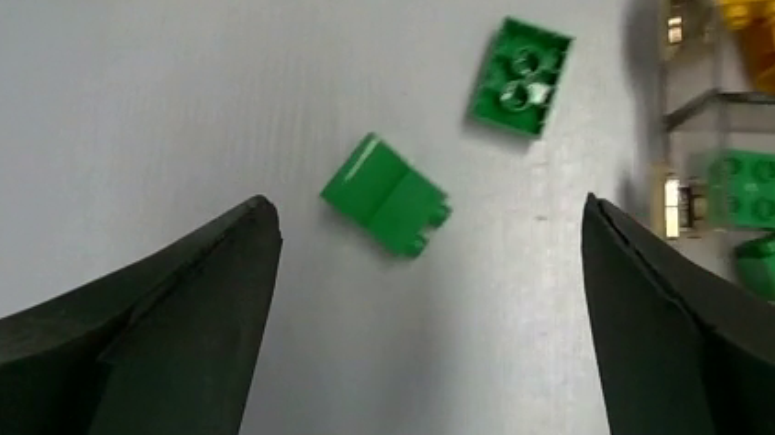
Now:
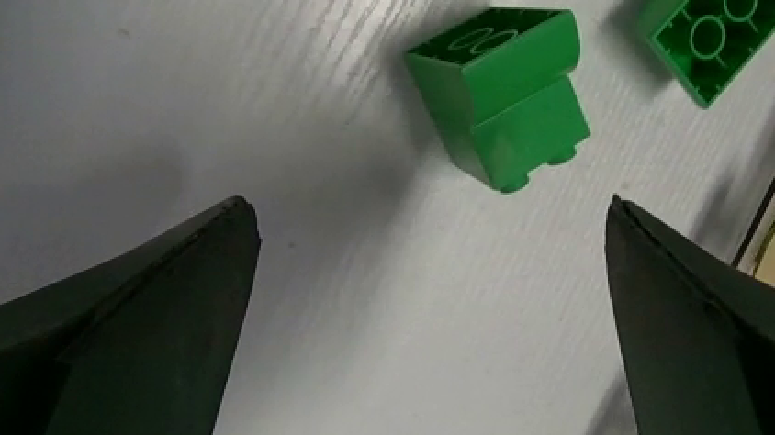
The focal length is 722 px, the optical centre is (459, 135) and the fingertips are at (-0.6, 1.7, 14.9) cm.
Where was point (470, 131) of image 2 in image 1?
[367, 225]
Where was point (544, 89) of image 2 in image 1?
[401, 180]
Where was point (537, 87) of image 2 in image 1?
[392, 181]
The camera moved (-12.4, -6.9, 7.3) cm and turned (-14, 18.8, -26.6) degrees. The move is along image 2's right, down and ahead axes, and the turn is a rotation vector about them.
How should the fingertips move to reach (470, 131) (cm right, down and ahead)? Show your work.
Match in image 1: (367, 225)
Lens distortion: small
Corrected for the turn = (367, 225) rotated by (14, -18.8, 26.6) degrees = (120, -64)
Disparity in x = 120 - 470 = -350 px
Pixels from centre = 120 - 459 = -339 px
Depth = (focal length * move right - pixels from centre * move ahead) / disparity = (722 * (-12.4) - (-339) * 7.3) / (-350) = (-8952.8 - (-2474.7)) / (-350) = -6478.1 / (-350) = 18.5 cm
Right of the camera = (x - centre x) * depth / focal length = (470 - 459) * 18.5 / 722 = 0.3 cm
Down from the camera = (y - centre y) * depth / focal length = (131 - 135) * 18.5 / 722 = -0.1 cm
From the fingertips = (right, down, depth) - fingertips = (0.3, -0.1, 18.5) - (-0.6, 1.7, 14.9) = (0.9, -1.8, 3.6) cm
Between the fingers? no
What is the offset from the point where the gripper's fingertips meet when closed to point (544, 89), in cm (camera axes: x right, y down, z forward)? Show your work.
Match in image 1: (401, 180)
Lens distortion: small
Corrected for the turn = (401, 180) rotated by (14, -18.8, 26.6) degrees = (178, -90)
Disparity in x = 178 - 544 = -366 px
Pixels from centre = 178 - 459 = -281 px
Depth = (focal length * move right - pixels from centre * move ahead) / disparity = (722 * (-12.4) - (-281) * 7.3) / (-366) = (-8952.8 - (-2051.3)) / (-366) = -6901.5 / (-366) = 18.9 cm
Right of the camera = (x - centre x) * depth / focal length = (544 - 459) * 18.9 / 722 = 2.2 cm
Down from the camera = (y - centre y) * depth / focal length = (89 - 135) * 18.9 / 722 = -1.2 cm
From the fingertips = (right, down, depth) - fingertips = (2.2, -1.2, 18.9) - (-0.6, 1.7, 14.9) = (2.8, -2.9, 4.0) cm
Between the fingers? no
